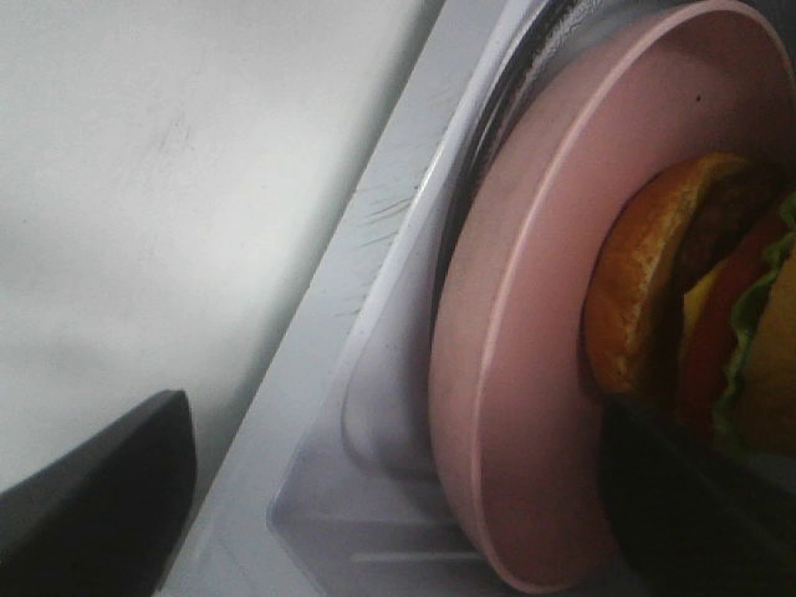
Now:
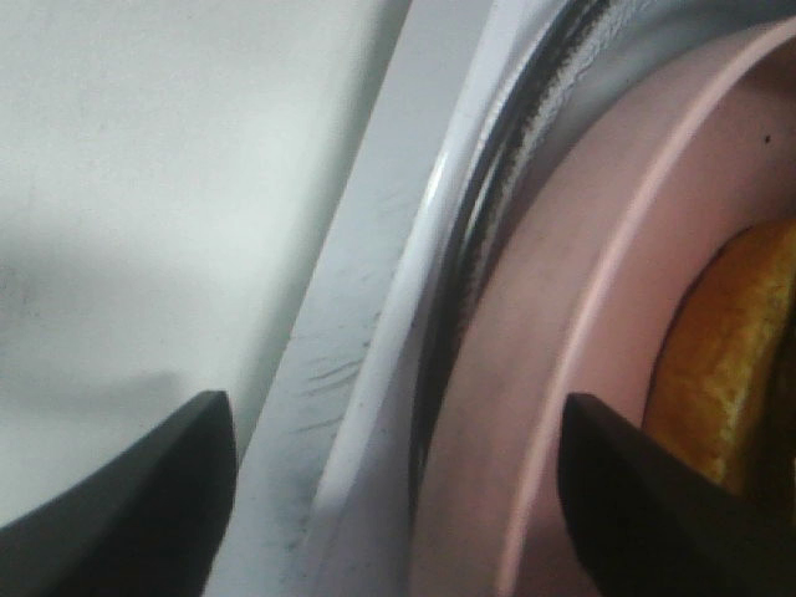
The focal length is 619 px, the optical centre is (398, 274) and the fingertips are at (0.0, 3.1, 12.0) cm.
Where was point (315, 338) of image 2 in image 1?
[376, 189]
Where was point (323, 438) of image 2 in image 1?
[382, 246]
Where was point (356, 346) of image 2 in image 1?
[408, 189]
